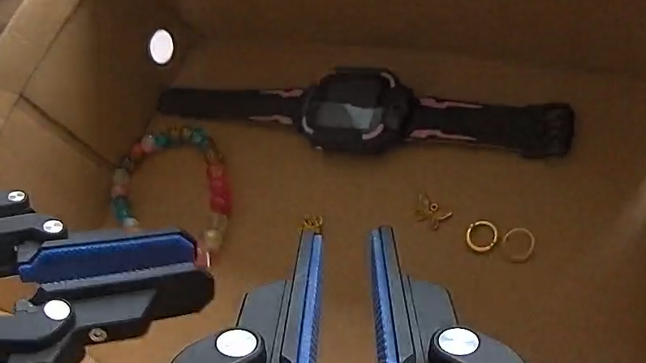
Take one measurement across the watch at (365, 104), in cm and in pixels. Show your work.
Physical size ≈ 3.8 cm
Opposite edges: (364, 154), (366, 68)
Apparent size = √((366 − 364)² + (154 − 68)²) = 86 px
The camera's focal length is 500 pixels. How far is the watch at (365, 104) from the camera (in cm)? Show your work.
Depth = focal length × physical size ÷ apparent size = 500 × 3.8 ÷ 86 = 22.1 cm
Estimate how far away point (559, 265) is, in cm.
16.7
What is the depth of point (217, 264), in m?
0.224
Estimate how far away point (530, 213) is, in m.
0.181
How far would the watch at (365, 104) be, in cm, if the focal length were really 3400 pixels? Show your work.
Depth = focal length × physical size ÷ apparent size = 3400 × 3.8 ÷ 86 = 150.2 cm
